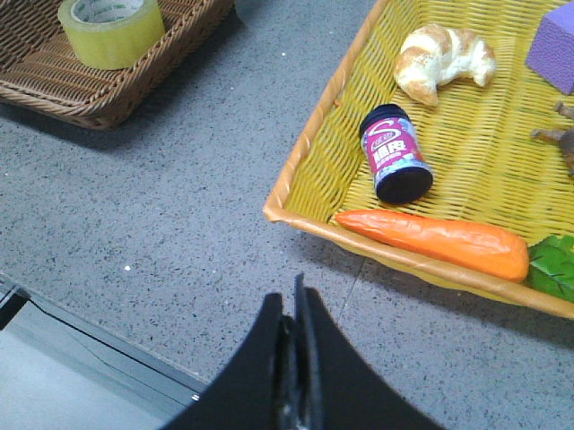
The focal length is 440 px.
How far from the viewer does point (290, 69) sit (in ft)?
1.713

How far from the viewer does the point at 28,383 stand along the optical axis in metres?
1.137

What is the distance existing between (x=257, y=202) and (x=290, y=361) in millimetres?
315

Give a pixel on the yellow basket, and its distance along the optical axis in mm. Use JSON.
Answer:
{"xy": [305, 171], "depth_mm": 352}

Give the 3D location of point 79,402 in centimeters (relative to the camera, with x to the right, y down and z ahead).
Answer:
(-50.6, 48.9, 110.0)

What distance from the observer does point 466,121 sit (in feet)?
1.457

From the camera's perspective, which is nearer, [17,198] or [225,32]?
[17,198]

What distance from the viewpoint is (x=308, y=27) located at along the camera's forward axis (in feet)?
1.884

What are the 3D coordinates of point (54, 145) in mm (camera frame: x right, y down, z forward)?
(-240, -62, 465)

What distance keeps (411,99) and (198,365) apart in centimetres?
33.1

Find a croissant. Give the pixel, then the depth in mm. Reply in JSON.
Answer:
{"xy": [441, 54], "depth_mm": 438}

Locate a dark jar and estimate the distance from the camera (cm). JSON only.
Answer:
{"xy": [395, 152], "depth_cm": 35.8}

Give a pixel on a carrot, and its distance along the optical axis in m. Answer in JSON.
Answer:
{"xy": [435, 240], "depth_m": 0.325}

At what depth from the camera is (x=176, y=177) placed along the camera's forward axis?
0.429 metres

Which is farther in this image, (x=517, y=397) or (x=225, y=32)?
(x=225, y=32)

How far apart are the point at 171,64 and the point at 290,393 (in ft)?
1.530

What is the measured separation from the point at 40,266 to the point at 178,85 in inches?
9.76

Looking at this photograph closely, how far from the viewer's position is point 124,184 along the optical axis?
0.427 m

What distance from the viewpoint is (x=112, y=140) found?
0.464 m

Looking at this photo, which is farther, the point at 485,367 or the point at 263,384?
the point at 485,367

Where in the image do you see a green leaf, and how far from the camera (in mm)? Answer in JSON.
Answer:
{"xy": [555, 267], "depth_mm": 303}

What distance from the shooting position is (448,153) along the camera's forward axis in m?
0.421
